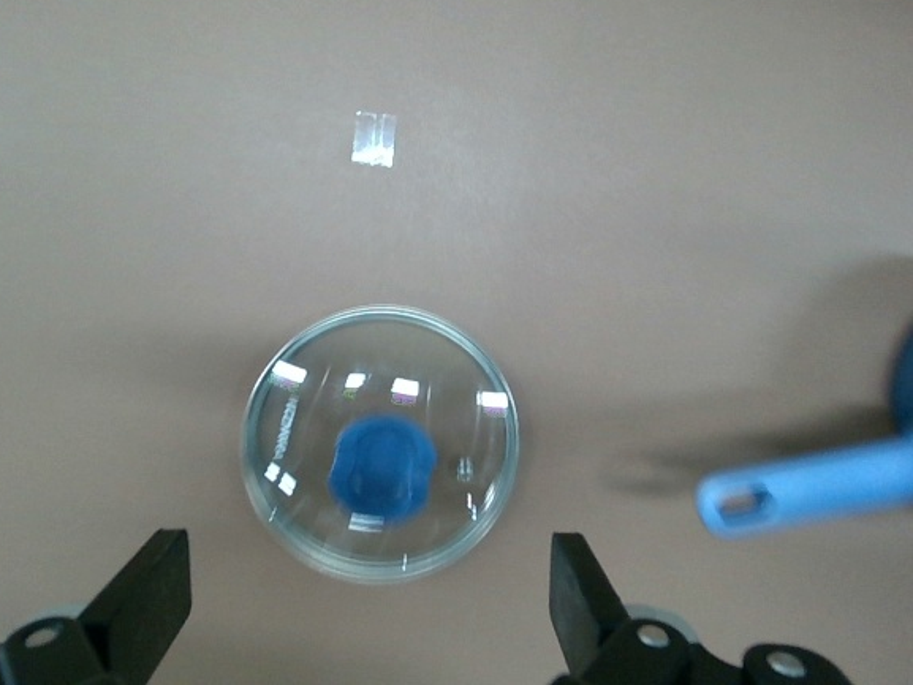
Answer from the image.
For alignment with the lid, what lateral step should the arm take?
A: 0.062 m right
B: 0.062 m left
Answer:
B
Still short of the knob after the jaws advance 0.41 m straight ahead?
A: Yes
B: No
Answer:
B
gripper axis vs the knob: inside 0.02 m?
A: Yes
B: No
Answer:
B
